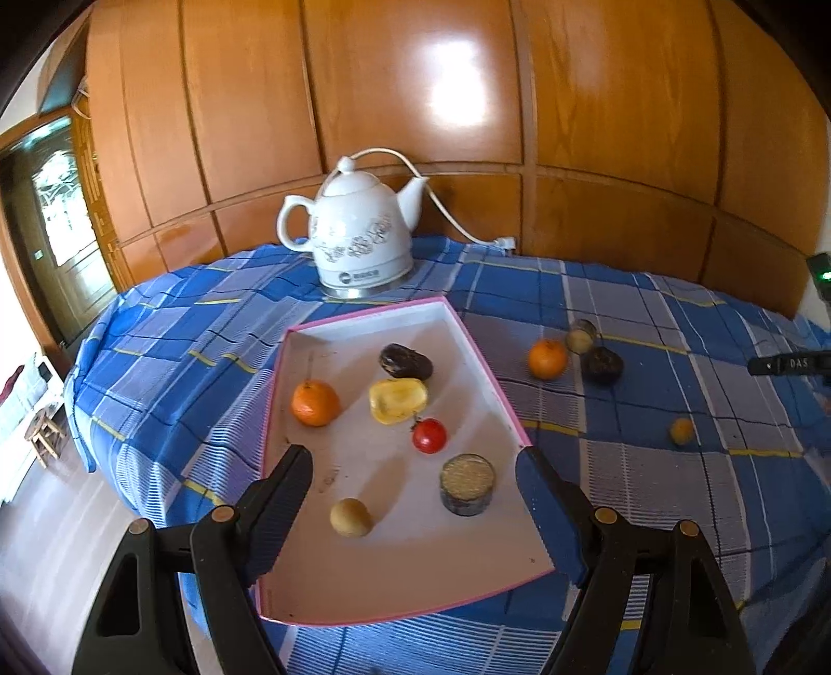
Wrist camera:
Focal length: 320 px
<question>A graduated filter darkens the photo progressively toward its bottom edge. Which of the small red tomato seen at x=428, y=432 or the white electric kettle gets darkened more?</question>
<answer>the small red tomato</answer>
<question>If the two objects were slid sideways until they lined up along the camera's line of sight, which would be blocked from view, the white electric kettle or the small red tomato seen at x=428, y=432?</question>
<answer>the white electric kettle</answer>
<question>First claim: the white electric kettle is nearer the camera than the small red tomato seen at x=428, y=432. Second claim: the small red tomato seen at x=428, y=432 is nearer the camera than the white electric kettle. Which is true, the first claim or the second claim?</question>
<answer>the second claim</answer>
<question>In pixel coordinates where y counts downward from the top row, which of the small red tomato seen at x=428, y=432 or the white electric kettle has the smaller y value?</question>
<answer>the white electric kettle</answer>
